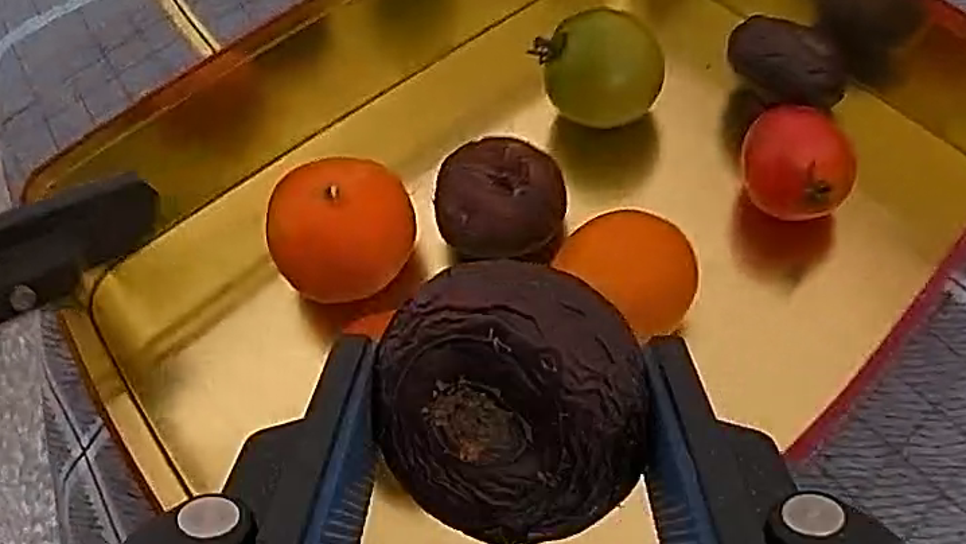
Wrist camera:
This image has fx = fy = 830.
One person says the red fruit located at (794, 159) is left of the dark brown wrinkled fruit located at (510, 408) in the camera view; another says right. Which word did the mistaken person use: left or right?
Left
Moving rightward in the image from the red fruit located at (794, 159), is the gripper heading away from or toward the green fruit located at (599, 62)?
Away from
If depth keying removed only the more distant of the red fruit located at (794, 159) and the dark brown wrinkled fruit located at (510, 408), would the dark brown wrinkled fruit located at (510, 408) disappear from the picture?
No
To get the dark brown wrinkled fruit located at (510, 408) sharp after focusing on the red fruit located at (794, 159), would the focus have to move farther out?
No
